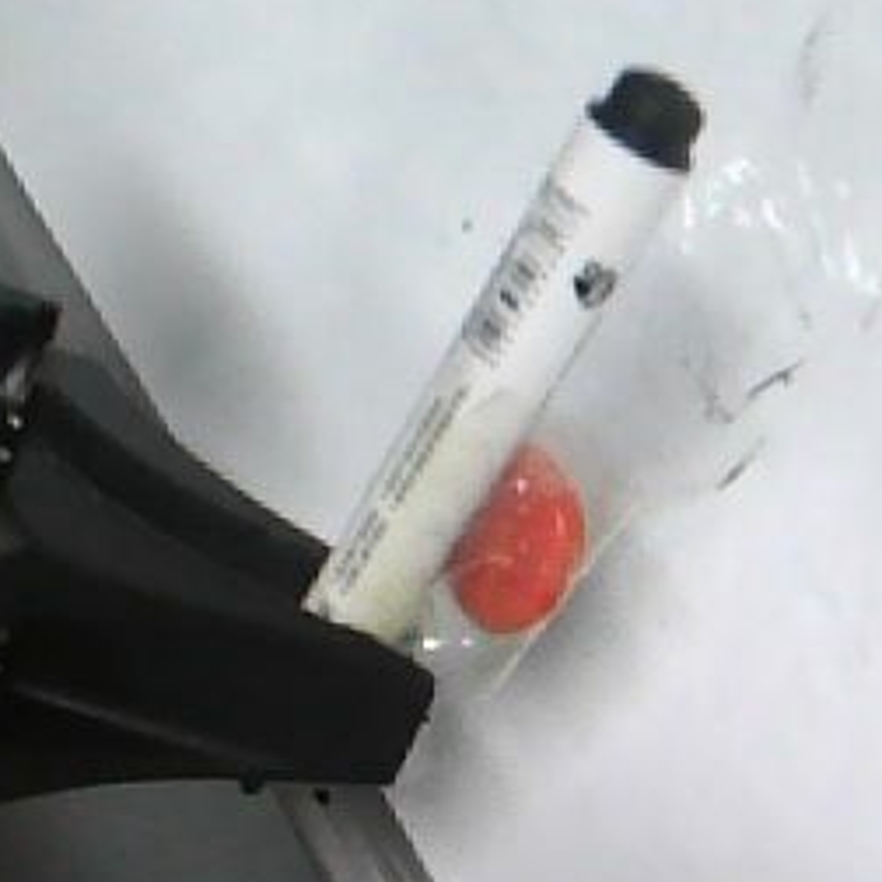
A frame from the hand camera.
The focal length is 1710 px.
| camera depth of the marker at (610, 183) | 8.6 inches. |
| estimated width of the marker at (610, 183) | 0.6 inches. |
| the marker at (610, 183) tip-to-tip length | 3.5 inches. |
